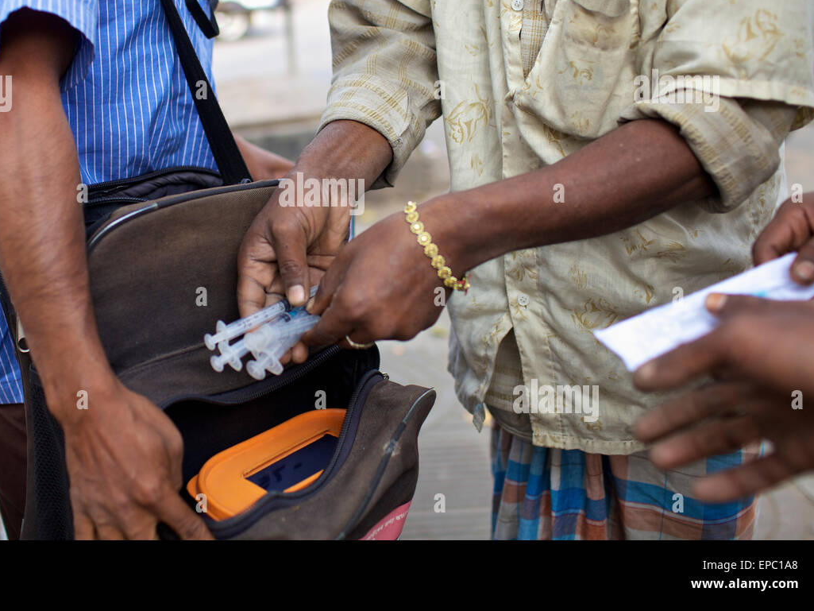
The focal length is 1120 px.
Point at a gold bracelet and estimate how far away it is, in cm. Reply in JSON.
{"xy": [432, 250], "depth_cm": 80.2}
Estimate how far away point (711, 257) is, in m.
0.90
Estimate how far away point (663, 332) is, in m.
0.70
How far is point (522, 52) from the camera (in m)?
0.92
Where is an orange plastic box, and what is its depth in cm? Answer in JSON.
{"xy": [269, 462], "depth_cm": 80.8}
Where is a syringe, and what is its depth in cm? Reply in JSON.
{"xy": [246, 322], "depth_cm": 84.2}
